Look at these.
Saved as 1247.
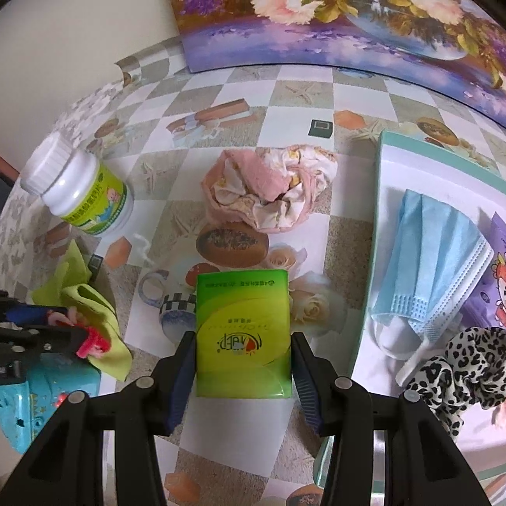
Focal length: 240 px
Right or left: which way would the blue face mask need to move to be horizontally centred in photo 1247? left
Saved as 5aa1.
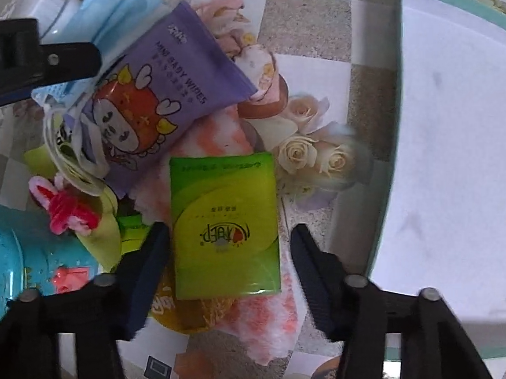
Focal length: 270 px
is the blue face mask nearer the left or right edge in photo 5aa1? left
